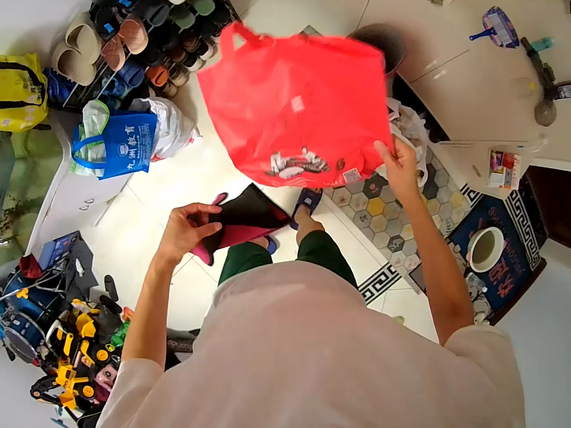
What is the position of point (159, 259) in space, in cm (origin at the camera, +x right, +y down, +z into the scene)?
(-19.7, 7.5, 38.6)

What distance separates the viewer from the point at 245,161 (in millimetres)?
477

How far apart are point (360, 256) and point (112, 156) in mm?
1379

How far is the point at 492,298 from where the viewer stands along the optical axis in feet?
4.591

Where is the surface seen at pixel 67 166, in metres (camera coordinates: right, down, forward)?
(-0.864, -0.168, 0.789)

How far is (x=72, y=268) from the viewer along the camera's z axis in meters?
1.655

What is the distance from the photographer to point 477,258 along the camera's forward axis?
4.225ft

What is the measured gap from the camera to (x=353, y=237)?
1.463 m

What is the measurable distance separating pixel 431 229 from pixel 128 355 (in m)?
0.534

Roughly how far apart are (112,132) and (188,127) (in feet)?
1.621

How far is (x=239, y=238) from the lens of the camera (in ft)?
1.842

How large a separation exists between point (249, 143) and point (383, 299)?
1.408m

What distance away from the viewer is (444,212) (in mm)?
1383

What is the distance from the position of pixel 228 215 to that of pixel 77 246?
1.904 m

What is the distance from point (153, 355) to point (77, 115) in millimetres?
974

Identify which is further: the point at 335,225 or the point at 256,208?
the point at 335,225

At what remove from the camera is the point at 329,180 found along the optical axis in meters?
0.487

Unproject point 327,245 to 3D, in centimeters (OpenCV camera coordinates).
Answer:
(11.9, 8.9, 75.3)

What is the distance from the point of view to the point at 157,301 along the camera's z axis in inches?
14.87
